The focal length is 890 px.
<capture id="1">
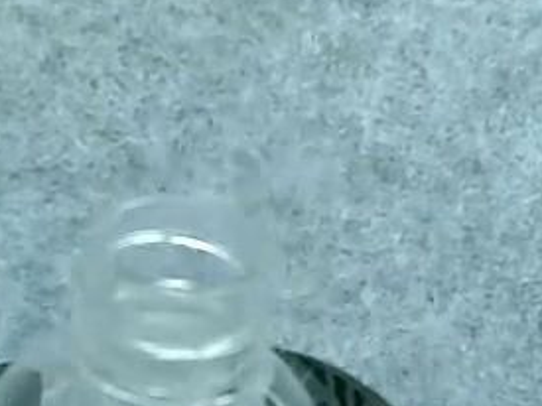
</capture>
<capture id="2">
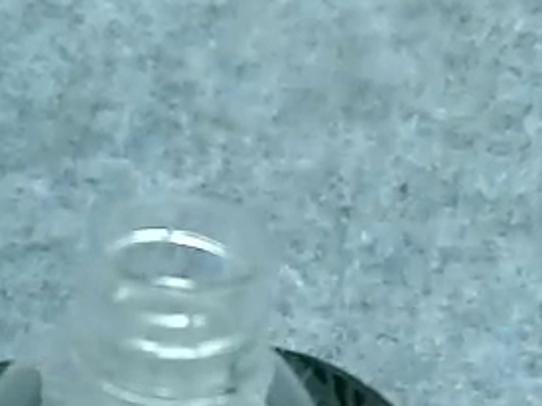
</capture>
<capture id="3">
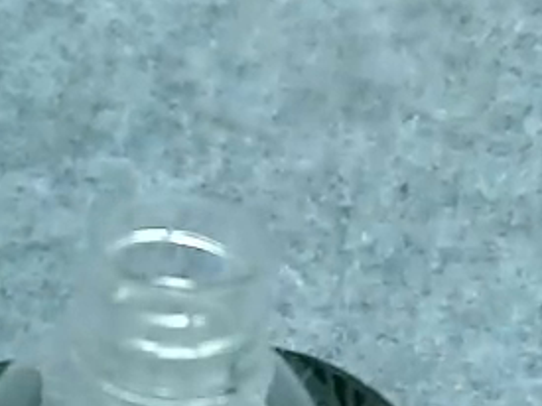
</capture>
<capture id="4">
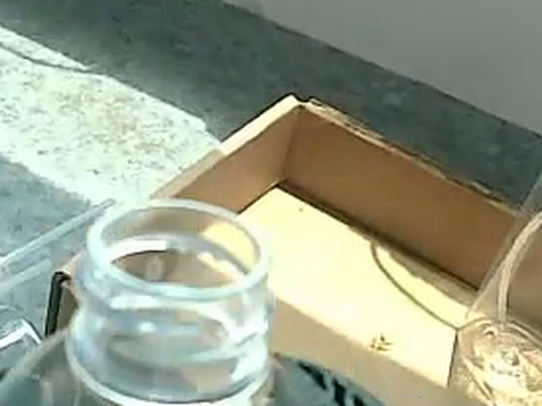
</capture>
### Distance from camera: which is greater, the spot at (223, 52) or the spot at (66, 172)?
the spot at (223, 52)

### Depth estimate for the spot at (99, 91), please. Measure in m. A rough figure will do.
about 0.41 m

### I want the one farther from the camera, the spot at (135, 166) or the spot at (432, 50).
the spot at (432, 50)

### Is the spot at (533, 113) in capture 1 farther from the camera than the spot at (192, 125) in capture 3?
yes

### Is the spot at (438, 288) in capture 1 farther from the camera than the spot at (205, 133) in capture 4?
no

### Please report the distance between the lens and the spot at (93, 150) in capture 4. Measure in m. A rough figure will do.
about 0.37 m

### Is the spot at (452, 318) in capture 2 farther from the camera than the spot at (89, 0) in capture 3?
yes

